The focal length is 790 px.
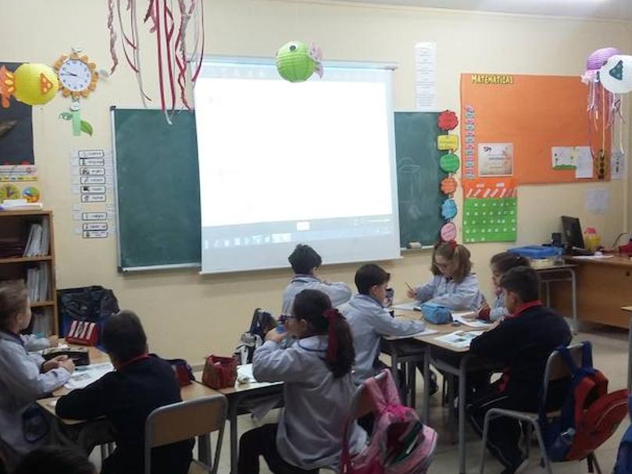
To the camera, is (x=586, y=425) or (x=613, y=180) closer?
(x=586, y=425)

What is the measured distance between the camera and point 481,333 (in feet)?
14.7

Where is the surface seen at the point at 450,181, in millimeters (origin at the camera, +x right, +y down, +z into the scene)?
(1264, -522, 7452)

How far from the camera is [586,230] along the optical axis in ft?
26.9

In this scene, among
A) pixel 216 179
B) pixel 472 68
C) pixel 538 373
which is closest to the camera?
pixel 538 373

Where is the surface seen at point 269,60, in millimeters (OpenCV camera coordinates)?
(-383, -1464, 6544)

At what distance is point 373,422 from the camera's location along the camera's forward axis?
357cm

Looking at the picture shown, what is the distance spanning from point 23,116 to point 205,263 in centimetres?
179

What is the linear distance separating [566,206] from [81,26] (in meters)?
5.08

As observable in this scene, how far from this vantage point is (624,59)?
6.00 metres

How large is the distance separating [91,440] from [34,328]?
250cm

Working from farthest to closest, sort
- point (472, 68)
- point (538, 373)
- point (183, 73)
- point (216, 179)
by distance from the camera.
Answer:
point (472, 68) > point (216, 179) > point (538, 373) > point (183, 73)

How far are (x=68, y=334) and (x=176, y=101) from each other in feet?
7.94

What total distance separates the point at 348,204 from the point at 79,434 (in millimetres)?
4084

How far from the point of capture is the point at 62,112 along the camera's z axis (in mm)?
5879

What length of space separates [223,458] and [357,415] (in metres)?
1.60

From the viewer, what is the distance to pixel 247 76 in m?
6.46

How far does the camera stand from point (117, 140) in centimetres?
605

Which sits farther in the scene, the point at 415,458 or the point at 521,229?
the point at 521,229

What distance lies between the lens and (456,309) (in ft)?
17.3

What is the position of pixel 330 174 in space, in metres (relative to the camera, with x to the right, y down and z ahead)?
(0.13, -0.54, 6.87)

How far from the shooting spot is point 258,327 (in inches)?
190

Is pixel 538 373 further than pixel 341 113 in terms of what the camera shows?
No
